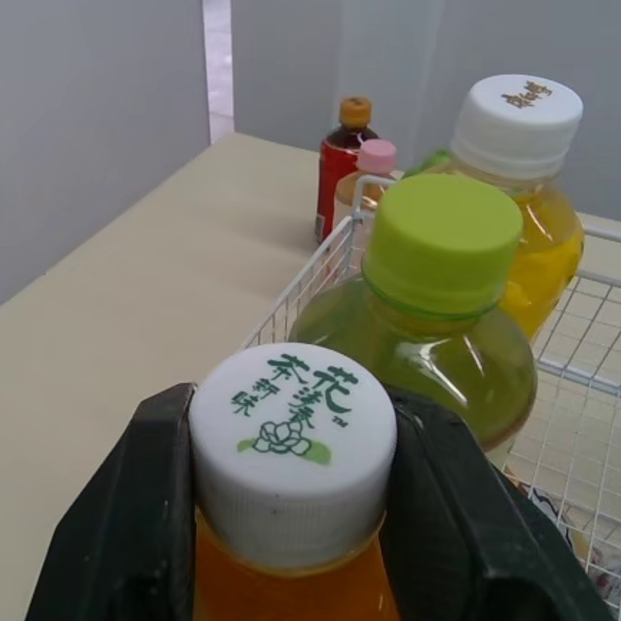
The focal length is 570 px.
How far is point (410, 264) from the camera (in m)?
0.102
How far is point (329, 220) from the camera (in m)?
0.552
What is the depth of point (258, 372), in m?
0.087
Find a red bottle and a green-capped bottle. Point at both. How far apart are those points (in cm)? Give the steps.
Red bottle: pixel (342, 144), depth ~ 51.9 cm
Green-capped bottle: pixel (419, 319), depth ~ 11.0 cm
Difference in the image plane ~ 19.2 cm
Depth difference = 51.9 - 11.0 = 40.9 cm
Distance = sqrt(difference in the image plane**2 + depth difference**2) = sqrt(19.2**2 + 40.9**2) = 45.2 cm
